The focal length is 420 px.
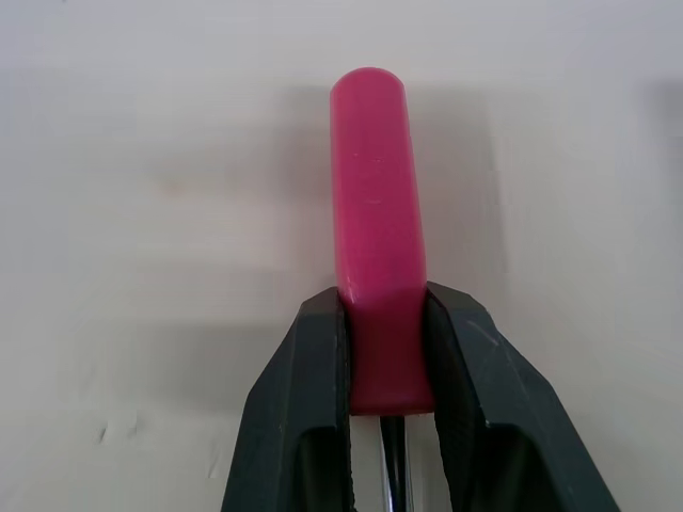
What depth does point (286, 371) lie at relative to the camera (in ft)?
0.221

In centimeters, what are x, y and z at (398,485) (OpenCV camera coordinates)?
(1.1, 4.5, 8.3)

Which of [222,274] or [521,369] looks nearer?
[521,369]

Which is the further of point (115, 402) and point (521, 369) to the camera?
point (115, 402)

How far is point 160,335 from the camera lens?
0.103 meters

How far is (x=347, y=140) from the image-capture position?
0.101 meters

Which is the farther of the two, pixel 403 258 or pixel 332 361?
pixel 403 258

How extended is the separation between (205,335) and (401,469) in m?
0.055

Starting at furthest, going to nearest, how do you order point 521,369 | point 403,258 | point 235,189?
point 235,189
point 403,258
point 521,369

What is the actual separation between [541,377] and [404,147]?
59 mm

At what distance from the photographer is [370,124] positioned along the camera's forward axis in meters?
0.101

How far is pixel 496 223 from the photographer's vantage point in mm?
118

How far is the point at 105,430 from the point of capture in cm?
9.5

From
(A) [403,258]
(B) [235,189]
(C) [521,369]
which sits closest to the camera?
(C) [521,369]

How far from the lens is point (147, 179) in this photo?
11.9 cm

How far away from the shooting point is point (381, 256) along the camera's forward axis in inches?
3.48

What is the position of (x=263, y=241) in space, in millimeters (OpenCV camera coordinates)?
(-22, -4, 113)

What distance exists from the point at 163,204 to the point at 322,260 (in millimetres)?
48

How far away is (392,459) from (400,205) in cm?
5.3

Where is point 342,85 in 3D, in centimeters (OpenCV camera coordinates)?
(-0.1, -4.4, 10.8)

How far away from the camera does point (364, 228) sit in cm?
9.1

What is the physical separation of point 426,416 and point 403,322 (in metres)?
0.025

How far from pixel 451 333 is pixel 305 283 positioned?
0.154 ft
